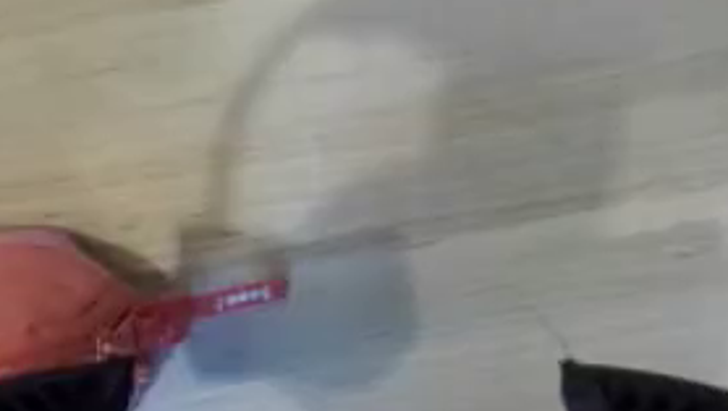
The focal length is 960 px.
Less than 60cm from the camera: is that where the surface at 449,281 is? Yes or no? Yes
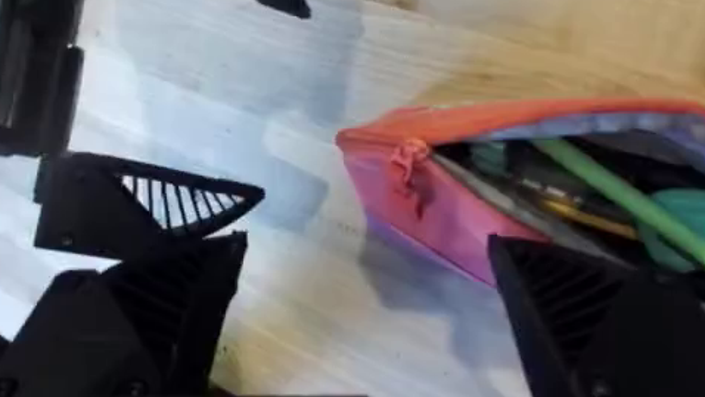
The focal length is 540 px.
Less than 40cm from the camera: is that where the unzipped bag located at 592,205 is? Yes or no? Yes
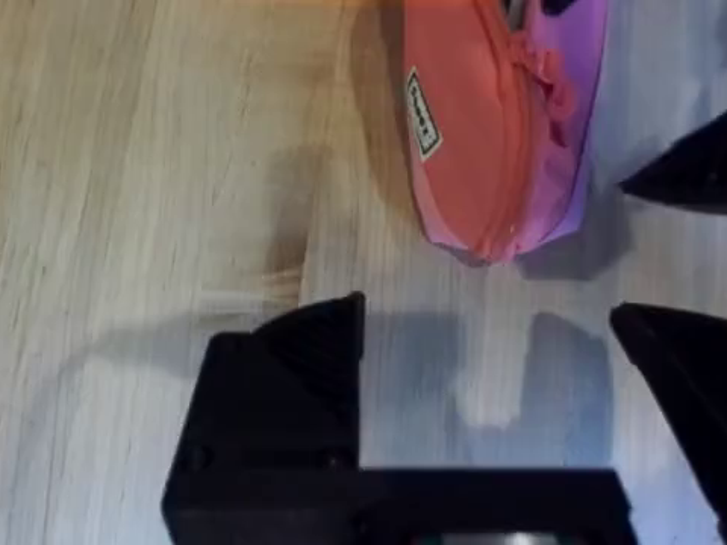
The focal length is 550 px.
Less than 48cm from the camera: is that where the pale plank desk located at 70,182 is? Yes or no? Yes
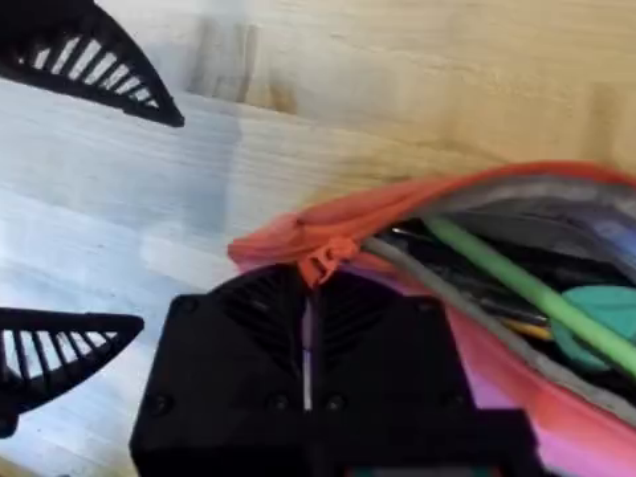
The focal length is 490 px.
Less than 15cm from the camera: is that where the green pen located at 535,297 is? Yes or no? No
